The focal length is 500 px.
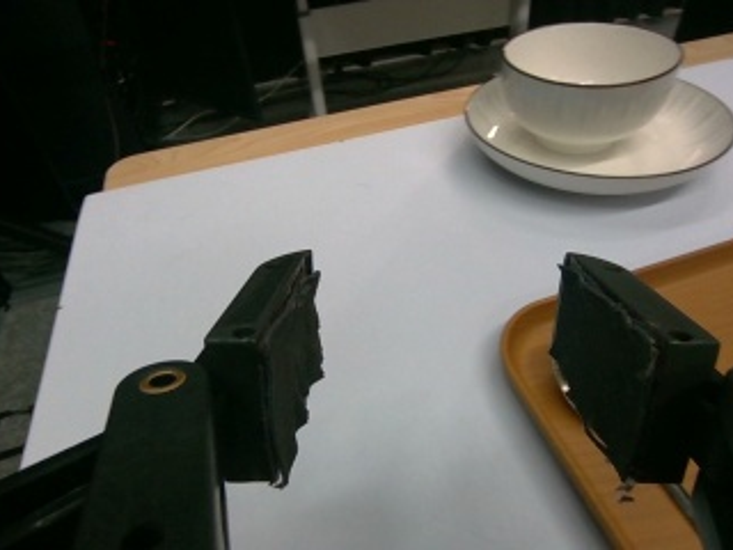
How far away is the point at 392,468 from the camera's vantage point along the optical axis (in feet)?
0.668

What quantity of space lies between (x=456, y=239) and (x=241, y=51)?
1451 mm

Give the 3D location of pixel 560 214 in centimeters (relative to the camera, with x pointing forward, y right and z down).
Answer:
(31.7, 12.6, -3.9)

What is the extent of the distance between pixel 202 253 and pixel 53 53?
1.166 meters

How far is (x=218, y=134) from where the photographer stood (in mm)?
1845

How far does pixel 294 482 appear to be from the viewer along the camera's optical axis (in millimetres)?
204

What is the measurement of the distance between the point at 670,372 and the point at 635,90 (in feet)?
0.905

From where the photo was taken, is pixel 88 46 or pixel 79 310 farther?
pixel 88 46

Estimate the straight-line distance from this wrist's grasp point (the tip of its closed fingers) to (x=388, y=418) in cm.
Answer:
12.2

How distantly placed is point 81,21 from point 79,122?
0.776ft

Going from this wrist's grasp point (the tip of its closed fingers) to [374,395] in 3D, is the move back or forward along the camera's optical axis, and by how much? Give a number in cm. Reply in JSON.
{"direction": "forward", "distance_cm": 11.8}

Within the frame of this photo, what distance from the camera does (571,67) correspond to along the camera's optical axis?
0.370 meters

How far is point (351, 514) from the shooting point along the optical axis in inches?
7.55

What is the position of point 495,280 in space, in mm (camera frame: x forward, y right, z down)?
(278, 74, 3)

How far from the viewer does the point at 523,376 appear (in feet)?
0.732

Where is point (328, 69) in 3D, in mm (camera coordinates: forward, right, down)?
(2117, -157, -870)

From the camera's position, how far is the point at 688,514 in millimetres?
173

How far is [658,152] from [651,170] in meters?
0.025

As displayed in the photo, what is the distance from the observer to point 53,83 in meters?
1.213

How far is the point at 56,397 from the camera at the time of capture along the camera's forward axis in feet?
0.827

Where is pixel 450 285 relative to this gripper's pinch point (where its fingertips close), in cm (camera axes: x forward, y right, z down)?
(16.6, 3.2, -0.2)

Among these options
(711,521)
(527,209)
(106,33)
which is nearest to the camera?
(711,521)

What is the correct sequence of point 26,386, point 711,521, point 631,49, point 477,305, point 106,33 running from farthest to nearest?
point 106,33
point 26,386
point 631,49
point 477,305
point 711,521

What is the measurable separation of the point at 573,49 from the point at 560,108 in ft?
0.315

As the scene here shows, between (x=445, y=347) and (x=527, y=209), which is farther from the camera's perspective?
(x=527, y=209)

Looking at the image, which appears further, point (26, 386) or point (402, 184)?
point (26, 386)

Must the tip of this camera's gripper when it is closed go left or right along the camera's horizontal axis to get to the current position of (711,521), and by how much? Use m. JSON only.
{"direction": "right", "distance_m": 0.032}
